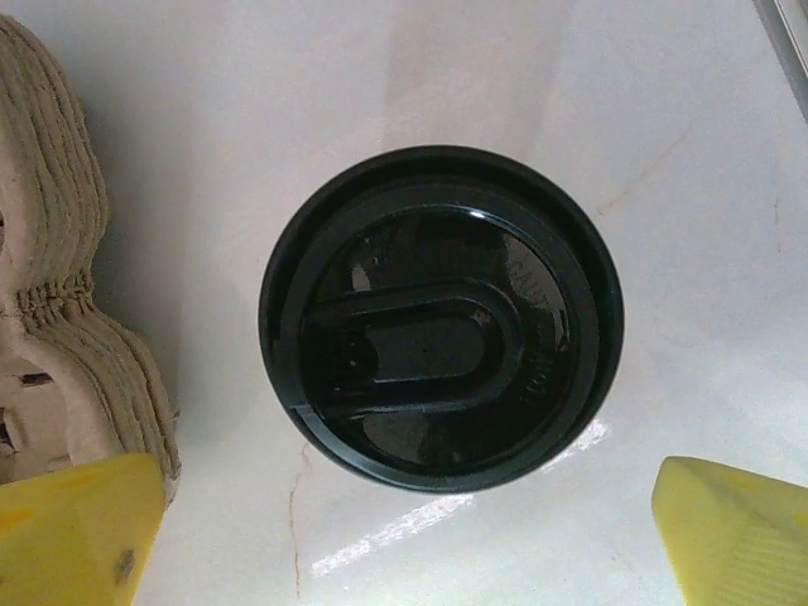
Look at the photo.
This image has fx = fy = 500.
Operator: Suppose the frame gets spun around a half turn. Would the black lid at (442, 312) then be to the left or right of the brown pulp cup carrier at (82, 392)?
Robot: Left
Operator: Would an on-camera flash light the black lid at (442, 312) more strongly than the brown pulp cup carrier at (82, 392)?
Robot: Yes
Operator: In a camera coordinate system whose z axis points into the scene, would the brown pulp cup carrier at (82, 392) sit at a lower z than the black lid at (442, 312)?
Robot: No
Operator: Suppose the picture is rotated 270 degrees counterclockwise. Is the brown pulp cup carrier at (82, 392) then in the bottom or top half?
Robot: Top
